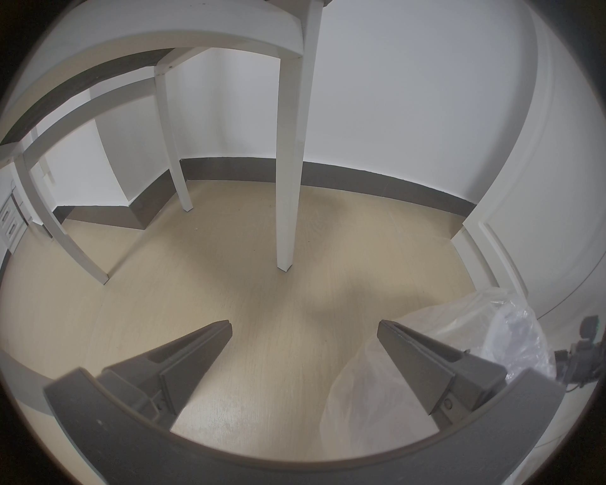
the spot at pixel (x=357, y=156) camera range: 504 millimeters
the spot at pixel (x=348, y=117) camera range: 406 millimeters
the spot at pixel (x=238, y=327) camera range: 267 millimeters
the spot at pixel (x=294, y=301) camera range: 315 millimeters
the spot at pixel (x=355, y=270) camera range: 378 millimeters
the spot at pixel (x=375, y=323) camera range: 298 millimeters
